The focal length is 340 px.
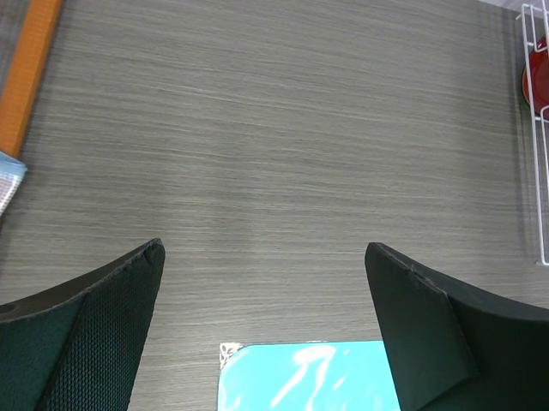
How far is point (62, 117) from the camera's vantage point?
306 millimetres

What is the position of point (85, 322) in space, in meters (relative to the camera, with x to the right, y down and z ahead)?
(-0.049, 0.030, 0.085)

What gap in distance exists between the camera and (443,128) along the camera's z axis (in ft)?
1.39

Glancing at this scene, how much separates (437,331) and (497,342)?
2.3 centimetres

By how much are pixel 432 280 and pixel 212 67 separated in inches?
12.79

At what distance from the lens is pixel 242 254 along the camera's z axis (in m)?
0.33

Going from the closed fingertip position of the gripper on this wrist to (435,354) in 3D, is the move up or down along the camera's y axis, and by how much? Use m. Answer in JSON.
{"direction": "down", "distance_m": 0.022}

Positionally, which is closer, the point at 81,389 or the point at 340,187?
the point at 81,389

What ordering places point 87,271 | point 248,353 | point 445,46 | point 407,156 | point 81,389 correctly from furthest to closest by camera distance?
point 445,46
point 407,156
point 248,353
point 87,271
point 81,389

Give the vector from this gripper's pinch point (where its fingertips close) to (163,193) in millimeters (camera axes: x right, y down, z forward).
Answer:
(-103, -31, 171)

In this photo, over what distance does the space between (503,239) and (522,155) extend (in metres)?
0.12

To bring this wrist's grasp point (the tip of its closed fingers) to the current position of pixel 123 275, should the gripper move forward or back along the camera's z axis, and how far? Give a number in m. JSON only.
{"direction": "back", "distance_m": 0.042}

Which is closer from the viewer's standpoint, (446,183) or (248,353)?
(248,353)

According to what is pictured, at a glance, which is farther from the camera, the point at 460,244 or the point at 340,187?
the point at 460,244

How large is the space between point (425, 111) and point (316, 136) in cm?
15.6

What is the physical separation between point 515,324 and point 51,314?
0.09 meters

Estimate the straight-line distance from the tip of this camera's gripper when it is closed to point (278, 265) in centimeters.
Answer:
19.6

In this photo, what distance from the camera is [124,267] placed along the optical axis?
0.11 metres

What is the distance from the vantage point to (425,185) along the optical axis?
0.40 metres

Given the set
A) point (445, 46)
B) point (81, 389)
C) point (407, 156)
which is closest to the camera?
point (81, 389)

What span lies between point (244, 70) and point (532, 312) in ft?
1.14

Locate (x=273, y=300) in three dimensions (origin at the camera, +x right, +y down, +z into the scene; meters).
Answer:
(-0.002, 0.092, 0.334)

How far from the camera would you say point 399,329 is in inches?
4.51

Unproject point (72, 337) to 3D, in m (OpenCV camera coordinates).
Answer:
(-0.049, 0.031, 0.080)

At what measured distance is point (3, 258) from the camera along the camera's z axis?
0.28m

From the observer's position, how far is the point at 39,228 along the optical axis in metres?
0.29

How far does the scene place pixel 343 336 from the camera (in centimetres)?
34.8
